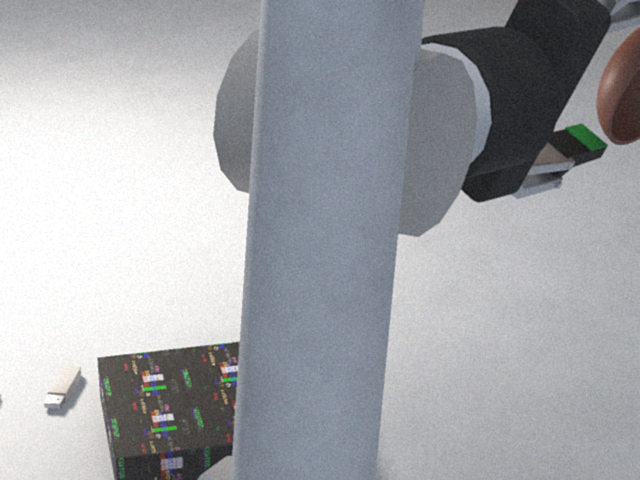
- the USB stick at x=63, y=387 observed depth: 110cm
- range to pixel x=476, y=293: 125cm
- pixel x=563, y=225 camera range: 137cm
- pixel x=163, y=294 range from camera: 125cm
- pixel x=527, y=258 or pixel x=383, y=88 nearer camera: pixel x=383, y=88
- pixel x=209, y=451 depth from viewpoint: 98cm
